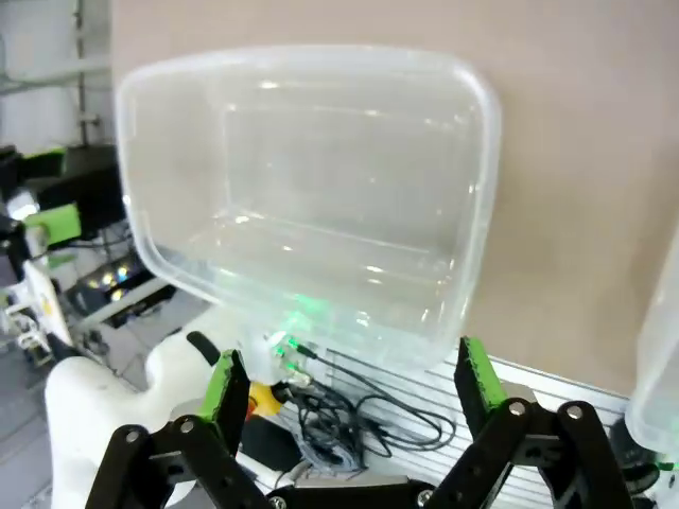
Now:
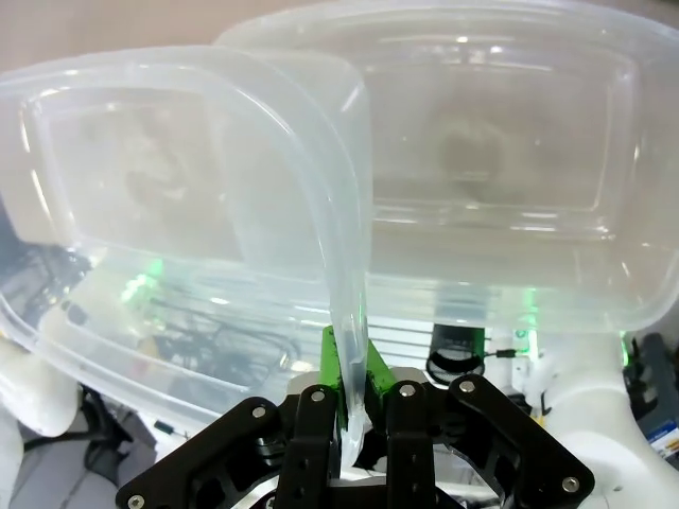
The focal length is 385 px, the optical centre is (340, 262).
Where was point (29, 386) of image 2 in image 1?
hidden
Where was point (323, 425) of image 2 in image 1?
on the gripper
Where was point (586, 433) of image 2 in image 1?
out of view
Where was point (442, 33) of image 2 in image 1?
out of view
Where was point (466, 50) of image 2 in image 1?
out of view
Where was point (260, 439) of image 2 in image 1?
on the gripper
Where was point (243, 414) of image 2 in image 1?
on the gripper
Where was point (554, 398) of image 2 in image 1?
out of view
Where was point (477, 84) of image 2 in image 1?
out of view
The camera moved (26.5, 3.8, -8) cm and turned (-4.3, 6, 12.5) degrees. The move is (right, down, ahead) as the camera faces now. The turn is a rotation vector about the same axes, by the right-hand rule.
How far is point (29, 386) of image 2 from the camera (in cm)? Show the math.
Same point in image 1: hidden, so can't triangulate
Depth: about 43.1 cm
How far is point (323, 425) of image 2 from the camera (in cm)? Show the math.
Same point in image 1: it moves with the camera, so can't triangulate
Depth: about 9.2 cm
